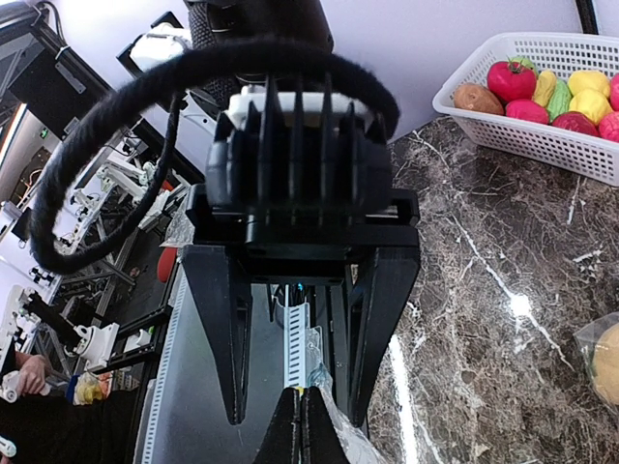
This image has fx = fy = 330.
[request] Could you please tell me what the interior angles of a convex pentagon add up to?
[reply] The interior angles of a convex pentagon add up to 540 degrees.
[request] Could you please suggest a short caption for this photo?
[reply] Robot gripper beside a marbled tabletop
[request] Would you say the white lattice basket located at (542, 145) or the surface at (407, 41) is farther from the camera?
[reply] surface at (407, 41)
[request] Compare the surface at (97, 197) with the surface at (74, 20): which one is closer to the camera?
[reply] surface at (74, 20)
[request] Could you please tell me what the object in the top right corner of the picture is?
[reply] It is a white plastic basket holding colourful fruit and vegetables that look like toys.
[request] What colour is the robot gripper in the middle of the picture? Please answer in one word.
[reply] Black
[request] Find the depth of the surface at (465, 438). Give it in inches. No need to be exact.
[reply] 11
